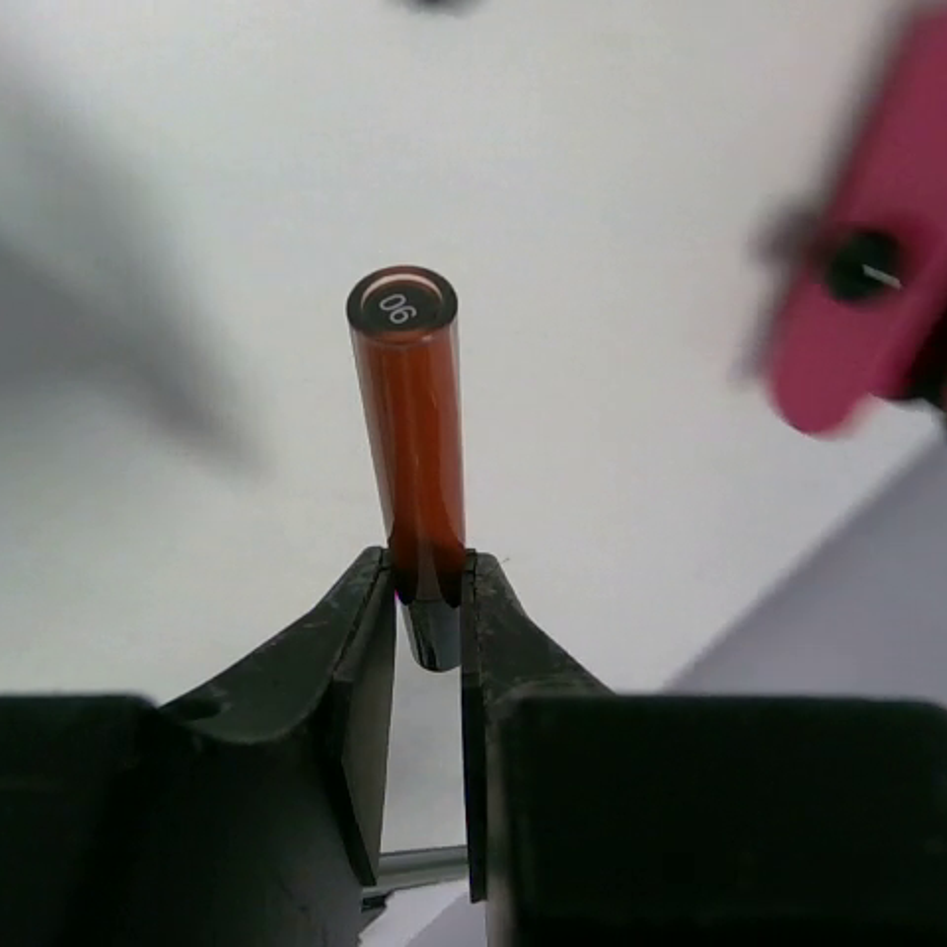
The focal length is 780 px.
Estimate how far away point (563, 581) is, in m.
0.418
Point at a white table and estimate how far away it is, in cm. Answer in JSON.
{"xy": [139, 158], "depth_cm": 15.3}
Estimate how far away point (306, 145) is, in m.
0.172
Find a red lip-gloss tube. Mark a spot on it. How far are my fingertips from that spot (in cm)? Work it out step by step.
Where the fingertips would meet: pixel (430, 568), depth ≈ 14.9 cm
Red lip-gloss tube: pixel (411, 425), depth ≈ 10.3 cm
Ahead = object depth − fingertip depth = 10.3 − 14.9 = -4.6 cm
Right of the fingertips ≈ -0.1 cm
Down from the fingertips ≈ -2.4 cm
Total distance = √(ahead² + right² + down²) = √((-4.6)² + (-0.1)² + (-2.4)²) = 5.2 cm
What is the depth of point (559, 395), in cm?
29.8
